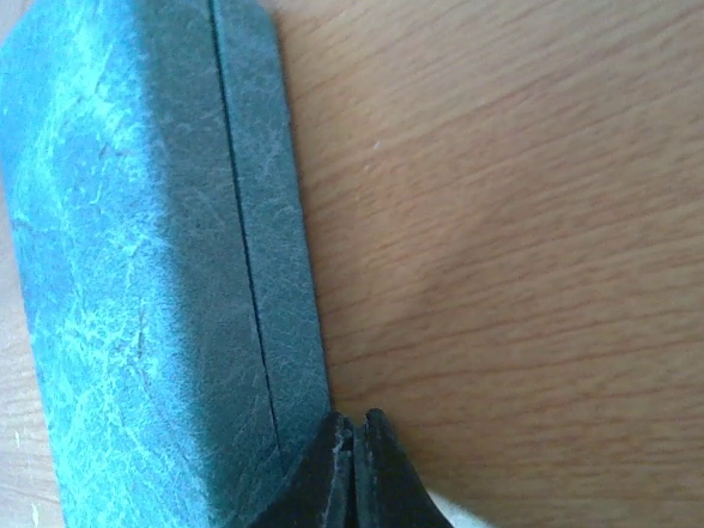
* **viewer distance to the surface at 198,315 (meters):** 0.076
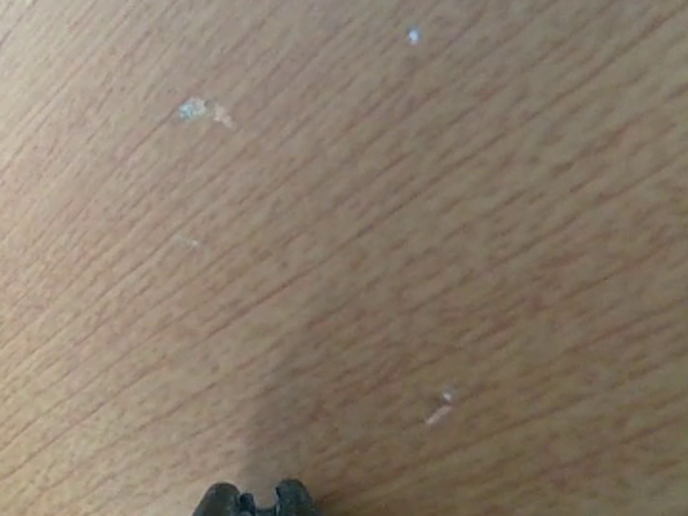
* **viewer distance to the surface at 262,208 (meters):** 0.092
